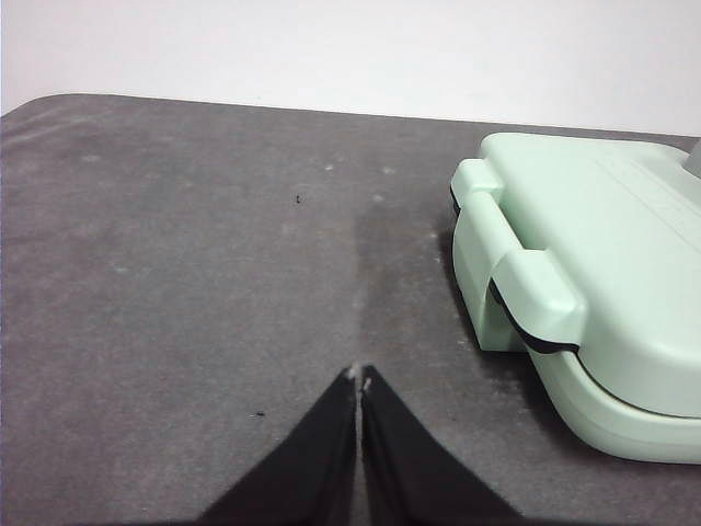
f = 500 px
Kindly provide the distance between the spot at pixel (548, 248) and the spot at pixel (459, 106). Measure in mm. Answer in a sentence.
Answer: The straight-line distance between the spot at pixel (548, 248) and the spot at pixel (459, 106) is 497 millimetres.
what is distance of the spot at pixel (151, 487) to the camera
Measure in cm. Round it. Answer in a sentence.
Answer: The depth of the spot at pixel (151, 487) is 22 centimetres.
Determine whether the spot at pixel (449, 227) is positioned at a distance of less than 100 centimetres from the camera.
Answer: yes
